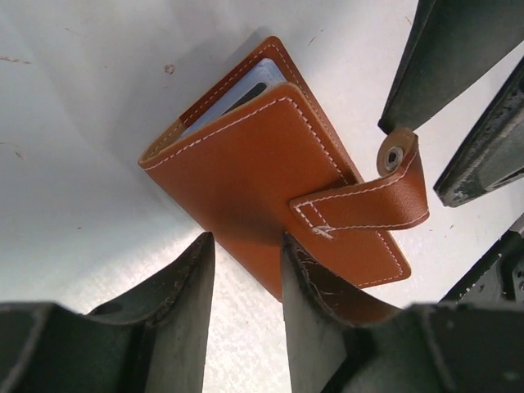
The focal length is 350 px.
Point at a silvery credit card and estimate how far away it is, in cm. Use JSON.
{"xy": [264, 77], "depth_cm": 14.9}
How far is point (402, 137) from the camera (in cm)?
12.5
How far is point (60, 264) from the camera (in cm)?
14.2
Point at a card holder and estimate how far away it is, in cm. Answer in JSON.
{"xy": [261, 176], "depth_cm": 12.6}
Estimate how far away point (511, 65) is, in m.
0.259
